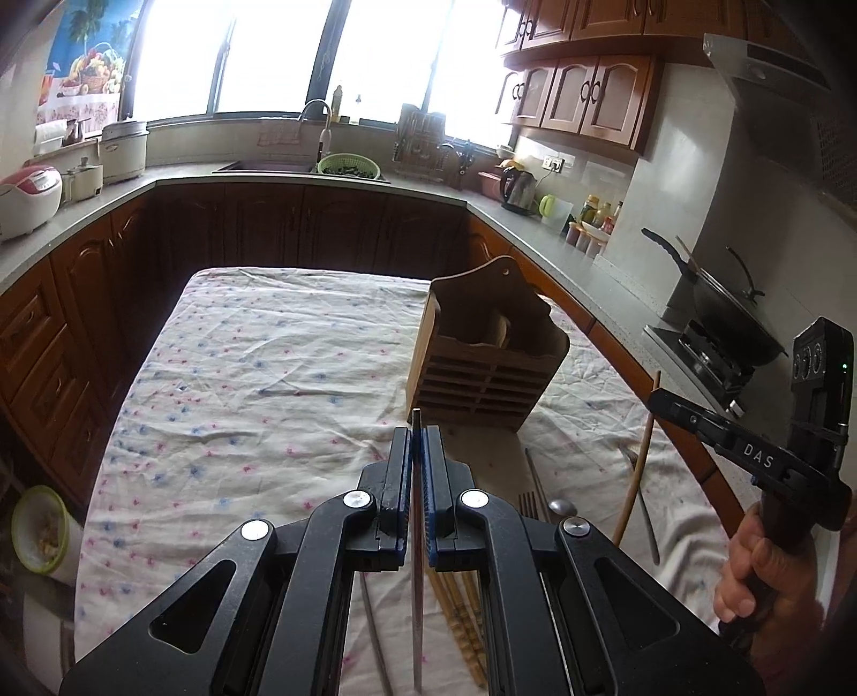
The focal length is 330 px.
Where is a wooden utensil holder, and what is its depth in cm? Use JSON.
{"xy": [489, 349], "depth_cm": 31.0}
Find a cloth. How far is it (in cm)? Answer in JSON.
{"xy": [269, 387], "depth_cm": 35.3}
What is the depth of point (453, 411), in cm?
36.2
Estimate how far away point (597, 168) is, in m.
1.247
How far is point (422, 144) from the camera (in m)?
1.514
